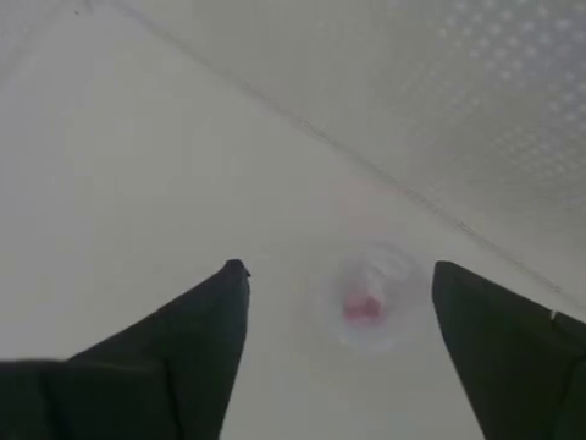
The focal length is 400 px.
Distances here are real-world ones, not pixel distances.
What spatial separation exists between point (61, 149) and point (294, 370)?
0.14 meters

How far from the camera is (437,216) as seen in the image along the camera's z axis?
0.18 meters

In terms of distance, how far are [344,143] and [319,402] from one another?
115 millimetres

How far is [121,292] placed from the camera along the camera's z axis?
0.17 meters

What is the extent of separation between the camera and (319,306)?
0.17 metres

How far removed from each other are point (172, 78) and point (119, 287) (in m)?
0.10

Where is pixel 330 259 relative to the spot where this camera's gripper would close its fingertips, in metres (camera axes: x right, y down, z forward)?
(0.002, -0.001, 0.065)

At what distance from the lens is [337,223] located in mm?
176

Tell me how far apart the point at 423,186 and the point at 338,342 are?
3.13 inches

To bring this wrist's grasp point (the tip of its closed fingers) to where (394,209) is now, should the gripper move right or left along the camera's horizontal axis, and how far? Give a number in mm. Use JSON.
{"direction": "right", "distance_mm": 32}

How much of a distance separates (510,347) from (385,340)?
0.10 meters

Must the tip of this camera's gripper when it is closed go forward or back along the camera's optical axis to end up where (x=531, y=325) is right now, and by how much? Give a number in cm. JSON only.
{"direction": "back", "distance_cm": 4.2}

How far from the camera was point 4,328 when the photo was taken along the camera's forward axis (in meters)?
0.17

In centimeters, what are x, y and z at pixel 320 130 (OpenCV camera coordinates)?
(1.3, -4.2, 18.1)

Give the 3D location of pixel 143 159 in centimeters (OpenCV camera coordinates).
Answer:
(-6.7, -2.7, 17.9)

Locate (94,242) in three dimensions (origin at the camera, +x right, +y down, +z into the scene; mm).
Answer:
(-87, 10, 174)

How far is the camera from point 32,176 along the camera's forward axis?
6.97 inches

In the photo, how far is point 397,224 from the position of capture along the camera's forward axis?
0.577 ft

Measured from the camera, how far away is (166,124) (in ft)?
0.59

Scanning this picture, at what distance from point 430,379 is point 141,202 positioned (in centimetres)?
14.9

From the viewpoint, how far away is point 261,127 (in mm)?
181

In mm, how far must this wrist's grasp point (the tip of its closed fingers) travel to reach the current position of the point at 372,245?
70
